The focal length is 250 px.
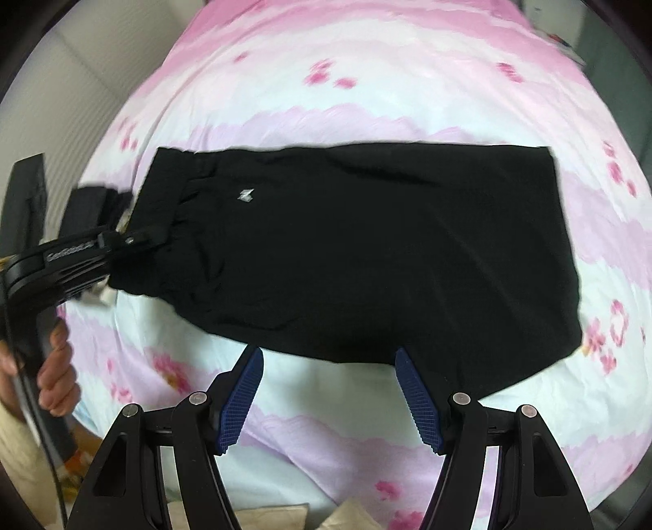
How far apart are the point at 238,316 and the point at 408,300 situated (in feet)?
0.586

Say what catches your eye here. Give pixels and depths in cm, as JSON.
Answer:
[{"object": "pants", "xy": [359, 253], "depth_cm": 25.2}, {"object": "pink-and-white floral bed cover", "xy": [366, 82], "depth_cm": 29.0}]

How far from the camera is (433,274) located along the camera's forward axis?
23.5 centimetres

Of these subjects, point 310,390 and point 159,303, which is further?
point 159,303

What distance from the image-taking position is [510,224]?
226mm

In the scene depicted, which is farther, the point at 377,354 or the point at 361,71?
the point at 361,71

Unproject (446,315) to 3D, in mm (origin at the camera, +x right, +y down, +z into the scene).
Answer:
(113, 34, 224)

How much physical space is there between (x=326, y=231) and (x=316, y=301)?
7.4cm

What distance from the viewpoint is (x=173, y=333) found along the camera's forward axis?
28.9 cm

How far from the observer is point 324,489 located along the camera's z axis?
0.696 feet

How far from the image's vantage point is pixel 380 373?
23.4 cm

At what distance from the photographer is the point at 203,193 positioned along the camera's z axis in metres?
0.291

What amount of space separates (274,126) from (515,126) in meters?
0.356

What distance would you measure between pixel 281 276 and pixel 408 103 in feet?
0.952

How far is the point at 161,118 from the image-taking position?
0.399 metres

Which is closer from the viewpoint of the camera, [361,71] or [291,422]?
[291,422]

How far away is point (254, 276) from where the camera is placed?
0.264 meters

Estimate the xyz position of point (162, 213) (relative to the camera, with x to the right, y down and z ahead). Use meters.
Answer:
(-0.120, -0.048, 0.148)
